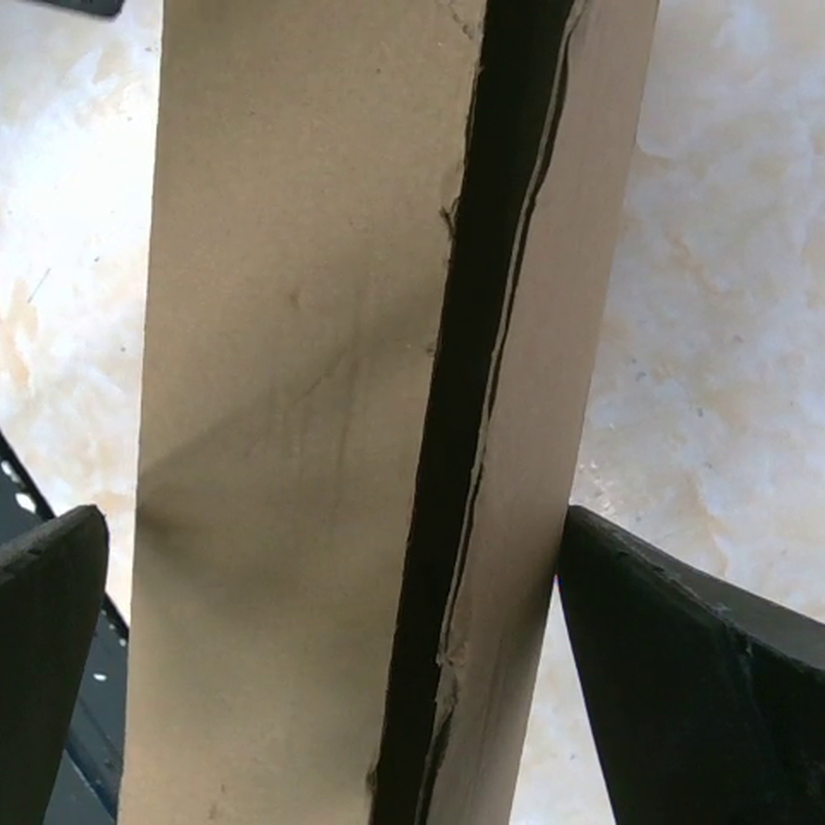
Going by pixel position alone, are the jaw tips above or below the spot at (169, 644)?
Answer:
Above
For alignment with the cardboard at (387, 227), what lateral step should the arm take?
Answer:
Right by 1.0 centimeters
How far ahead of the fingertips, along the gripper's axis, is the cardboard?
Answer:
Approximately 2.2 centimeters
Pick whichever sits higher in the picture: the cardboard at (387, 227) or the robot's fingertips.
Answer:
The cardboard at (387, 227)
